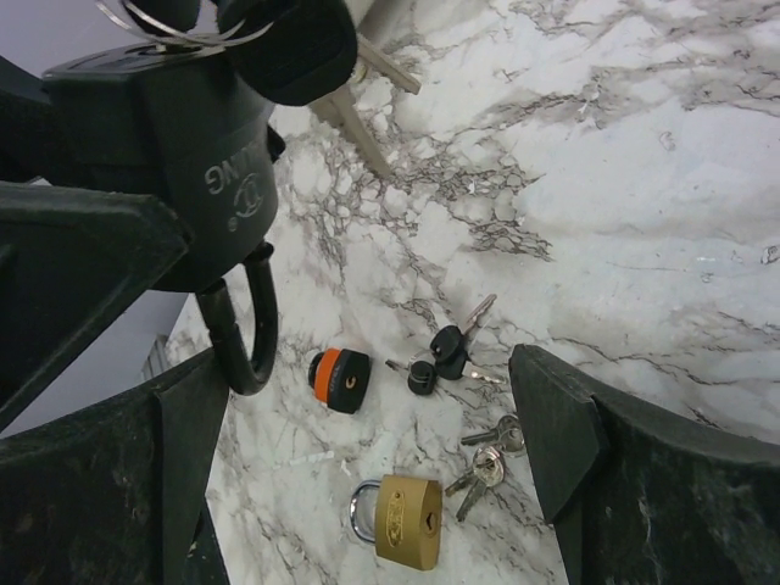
Is the black padlock at (161, 122) a place that the brass padlock at (407, 514) reaches by moving closer to the camera or farther from the camera?
a) farther b) closer
=> b)
select one, left or right: which side of the brass padlock at (407, 514) is the black padlock at (161, 122) on in the picture?
a) right b) left
=> b)
Does the brass padlock at (407, 514) measure more than 3 centimetres in width?
a) No b) Yes
=> b)
